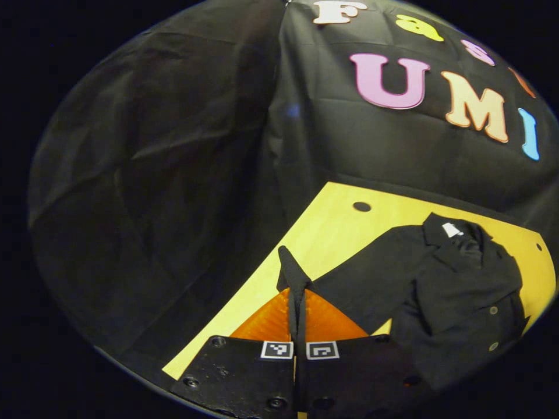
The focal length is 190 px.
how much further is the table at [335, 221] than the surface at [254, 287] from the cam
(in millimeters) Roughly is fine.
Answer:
Roughly 142 mm.
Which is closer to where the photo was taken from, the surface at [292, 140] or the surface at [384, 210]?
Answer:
The surface at [384, 210], it seems.
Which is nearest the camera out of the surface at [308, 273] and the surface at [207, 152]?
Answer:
The surface at [308, 273] is the nearer one.
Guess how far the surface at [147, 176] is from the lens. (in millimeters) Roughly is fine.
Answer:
Looks like 286 mm.
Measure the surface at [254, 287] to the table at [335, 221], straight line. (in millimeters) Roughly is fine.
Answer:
Best guess: 238 mm.
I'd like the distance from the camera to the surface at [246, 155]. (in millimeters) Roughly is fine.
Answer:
About 603 mm.
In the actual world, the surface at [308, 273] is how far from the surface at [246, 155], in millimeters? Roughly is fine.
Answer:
Approximately 492 mm.
